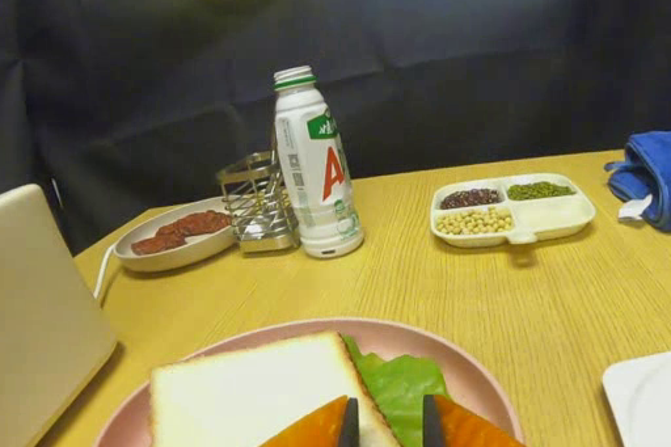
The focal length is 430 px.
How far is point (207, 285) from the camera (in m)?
0.43
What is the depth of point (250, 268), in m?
0.46
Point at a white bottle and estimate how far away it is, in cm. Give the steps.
Pixel: (304, 126)
Edge pixels: (281, 170), (344, 154)
Size in the image = √((344 - 281)² + (170 - 154)²) = 65 px
Real size ≈ 6.3 cm
Depth = focal length × real size / size in the image = 430 × 6.3 / 65 = 41.7 cm
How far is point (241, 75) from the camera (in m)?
0.74
